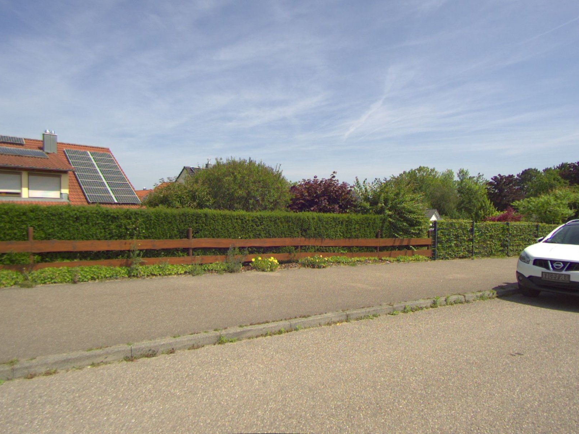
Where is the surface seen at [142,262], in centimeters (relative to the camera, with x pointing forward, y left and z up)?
(720, 303, -90)

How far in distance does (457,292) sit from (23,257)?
26.2ft

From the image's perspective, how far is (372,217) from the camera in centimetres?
1098

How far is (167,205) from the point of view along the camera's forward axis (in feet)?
25.6

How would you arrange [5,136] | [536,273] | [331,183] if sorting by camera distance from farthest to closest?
[5,136], [331,183], [536,273]

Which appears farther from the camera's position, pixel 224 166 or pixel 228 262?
pixel 224 166

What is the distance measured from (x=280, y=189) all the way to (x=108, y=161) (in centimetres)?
1874

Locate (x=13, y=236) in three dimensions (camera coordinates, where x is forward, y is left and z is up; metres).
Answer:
(6.08, 4.88, -0.33)

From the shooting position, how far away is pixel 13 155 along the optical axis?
1823cm

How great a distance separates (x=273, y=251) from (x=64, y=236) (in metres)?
4.56

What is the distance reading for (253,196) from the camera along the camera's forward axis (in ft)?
33.3

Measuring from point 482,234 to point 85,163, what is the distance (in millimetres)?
22662

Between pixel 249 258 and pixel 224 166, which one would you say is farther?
pixel 224 166

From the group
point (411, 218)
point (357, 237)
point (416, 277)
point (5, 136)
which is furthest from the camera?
point (5, 136)

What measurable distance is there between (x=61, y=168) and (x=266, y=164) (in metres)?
14.3

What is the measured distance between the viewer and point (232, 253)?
830 centimetres

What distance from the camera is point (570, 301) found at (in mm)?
7148

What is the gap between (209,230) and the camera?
26.5 ft

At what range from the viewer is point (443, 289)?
23.3 ft

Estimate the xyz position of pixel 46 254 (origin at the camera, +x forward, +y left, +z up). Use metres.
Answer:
(6.36, 4.49, -0.66)

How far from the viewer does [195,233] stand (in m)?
7.93

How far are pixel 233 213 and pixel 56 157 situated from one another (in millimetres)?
17249
